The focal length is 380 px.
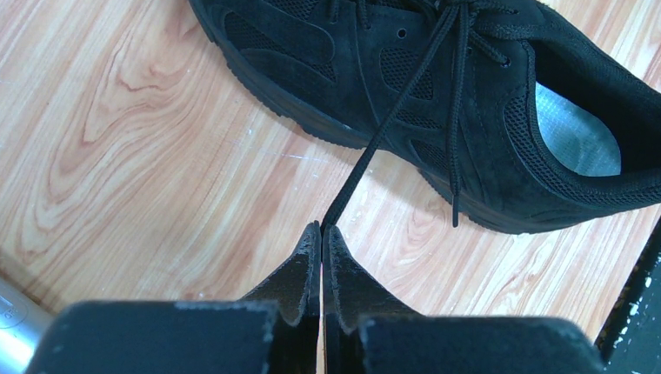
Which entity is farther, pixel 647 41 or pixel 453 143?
pixel 647 41

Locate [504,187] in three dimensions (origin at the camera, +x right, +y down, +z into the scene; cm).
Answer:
(8.2, 0.0, 17.8)

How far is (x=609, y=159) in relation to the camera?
8.06 inches

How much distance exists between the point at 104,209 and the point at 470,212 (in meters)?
0.223

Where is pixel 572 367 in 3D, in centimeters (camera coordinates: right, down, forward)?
(2.1, 1.5, 3.2)

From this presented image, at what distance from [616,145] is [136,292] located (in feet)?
0.942

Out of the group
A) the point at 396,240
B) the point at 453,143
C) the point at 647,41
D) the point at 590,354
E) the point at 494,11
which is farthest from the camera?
the point at 647,41

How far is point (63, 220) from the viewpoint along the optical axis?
21.5cm

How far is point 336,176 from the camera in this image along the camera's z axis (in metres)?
0.241

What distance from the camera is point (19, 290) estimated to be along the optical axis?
21.3 centimetres

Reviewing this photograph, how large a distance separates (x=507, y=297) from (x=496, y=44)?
7.43 inches

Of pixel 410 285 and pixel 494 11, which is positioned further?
pixel 410 285

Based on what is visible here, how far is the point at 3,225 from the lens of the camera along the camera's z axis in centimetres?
21.0

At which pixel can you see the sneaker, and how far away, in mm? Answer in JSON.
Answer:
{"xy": [342, 63], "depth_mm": 174}

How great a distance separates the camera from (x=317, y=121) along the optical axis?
209mm

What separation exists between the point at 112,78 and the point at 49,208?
0.084m

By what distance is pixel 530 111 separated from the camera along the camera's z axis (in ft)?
0.509

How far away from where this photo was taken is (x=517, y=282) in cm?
26.8
